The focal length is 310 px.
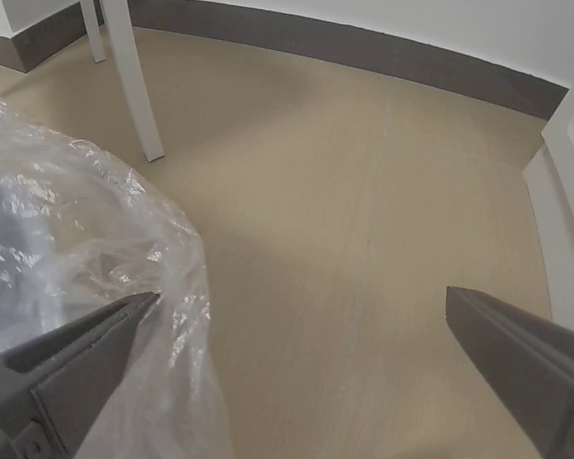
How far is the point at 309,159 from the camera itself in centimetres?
45.2

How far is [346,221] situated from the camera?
0.40 metres

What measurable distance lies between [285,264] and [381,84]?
1.429ft

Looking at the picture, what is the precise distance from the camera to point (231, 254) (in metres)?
0.37

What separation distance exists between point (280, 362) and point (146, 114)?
333mm

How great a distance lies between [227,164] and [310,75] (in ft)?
0.95

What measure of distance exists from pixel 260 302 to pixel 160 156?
0.26 metres

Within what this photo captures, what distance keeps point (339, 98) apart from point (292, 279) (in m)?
0.36

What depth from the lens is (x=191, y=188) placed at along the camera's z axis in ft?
1.35

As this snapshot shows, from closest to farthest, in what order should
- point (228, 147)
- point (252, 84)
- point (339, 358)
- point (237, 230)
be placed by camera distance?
1. point (339, 358)
2. point (237, 230)
3. point (228, 147)
4. point (252, 84)

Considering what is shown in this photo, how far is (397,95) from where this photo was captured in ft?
1.82

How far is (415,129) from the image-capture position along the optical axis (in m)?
0.50

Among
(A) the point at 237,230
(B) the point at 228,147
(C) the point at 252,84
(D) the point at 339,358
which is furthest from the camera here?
(C) the point at 252,84

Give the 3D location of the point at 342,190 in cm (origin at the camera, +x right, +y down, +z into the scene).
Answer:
(7.6, -5.2, 42.5)

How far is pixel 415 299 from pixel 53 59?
885 mm

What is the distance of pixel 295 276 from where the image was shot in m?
0.36

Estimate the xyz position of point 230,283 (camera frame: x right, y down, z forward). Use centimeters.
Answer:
(-6.2, 6.1, 35.1)

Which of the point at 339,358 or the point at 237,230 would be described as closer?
the point at 339,358

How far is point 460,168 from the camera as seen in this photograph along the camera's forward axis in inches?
18.05

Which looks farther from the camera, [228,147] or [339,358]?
[228,147]

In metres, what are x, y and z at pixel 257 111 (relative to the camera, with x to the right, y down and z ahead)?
(-0.053, -0.197, 0.504)

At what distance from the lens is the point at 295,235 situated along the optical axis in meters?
0.39

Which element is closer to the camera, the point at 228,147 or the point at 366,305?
the point at 366,305
